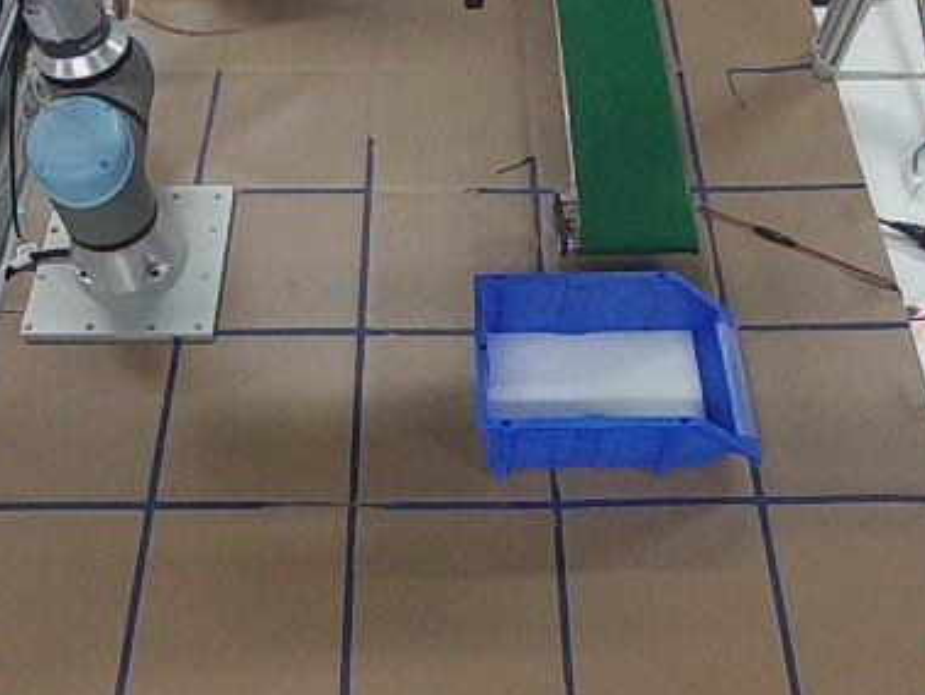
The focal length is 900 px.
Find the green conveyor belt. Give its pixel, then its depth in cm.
(630, 184), 121.3 cm
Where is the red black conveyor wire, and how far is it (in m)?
(767, 233), 1.255 m
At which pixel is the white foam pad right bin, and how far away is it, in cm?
(527, 373), 111.2 cm
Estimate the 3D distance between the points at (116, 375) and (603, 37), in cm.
85.1
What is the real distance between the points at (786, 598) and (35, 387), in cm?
93.9
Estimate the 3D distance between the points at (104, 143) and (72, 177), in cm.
5.3
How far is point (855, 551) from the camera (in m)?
1.028
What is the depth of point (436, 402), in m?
1.129
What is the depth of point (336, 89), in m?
1.399
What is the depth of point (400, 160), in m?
1.319
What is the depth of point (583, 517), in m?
1.054
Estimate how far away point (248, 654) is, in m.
0.980
